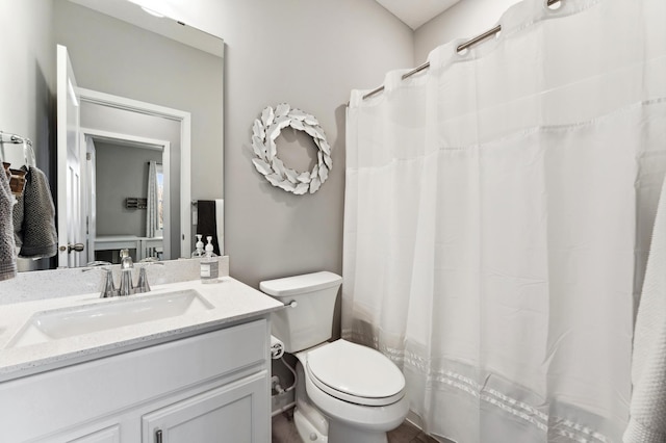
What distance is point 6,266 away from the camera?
2.34 feet

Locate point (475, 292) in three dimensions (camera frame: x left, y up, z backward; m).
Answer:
(-0.61, -0.30, -1.24)

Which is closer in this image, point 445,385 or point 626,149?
point 626,149

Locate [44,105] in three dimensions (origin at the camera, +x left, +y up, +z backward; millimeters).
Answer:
(1060, 426, -1065)

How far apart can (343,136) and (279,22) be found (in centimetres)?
73

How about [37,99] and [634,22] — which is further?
[37,99]

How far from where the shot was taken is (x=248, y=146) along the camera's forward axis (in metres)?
1.52

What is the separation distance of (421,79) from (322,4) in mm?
875

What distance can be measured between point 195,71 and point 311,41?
29.4 inches

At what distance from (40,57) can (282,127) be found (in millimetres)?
965

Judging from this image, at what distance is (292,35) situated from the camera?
1674mm

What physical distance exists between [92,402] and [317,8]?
2114 millimetres

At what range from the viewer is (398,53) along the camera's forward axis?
2.25 meters

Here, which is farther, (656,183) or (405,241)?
(405,241)

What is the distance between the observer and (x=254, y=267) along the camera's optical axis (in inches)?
61.5

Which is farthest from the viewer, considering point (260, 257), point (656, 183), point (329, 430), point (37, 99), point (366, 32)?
point (366, 32)

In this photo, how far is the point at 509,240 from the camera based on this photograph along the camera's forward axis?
1138 millimetres

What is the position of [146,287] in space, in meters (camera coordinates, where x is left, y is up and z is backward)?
(0.75, -0.27, -1.17)

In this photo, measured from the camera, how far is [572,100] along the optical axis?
3.27 feet

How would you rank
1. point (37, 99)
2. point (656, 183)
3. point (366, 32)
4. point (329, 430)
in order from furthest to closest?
point (366, 32)
point (329, 430)
point (37, 99)
point (656, 183)

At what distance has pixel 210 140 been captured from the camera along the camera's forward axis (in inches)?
55.6

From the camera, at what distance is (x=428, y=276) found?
138cm

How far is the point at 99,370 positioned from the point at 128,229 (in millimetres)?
675
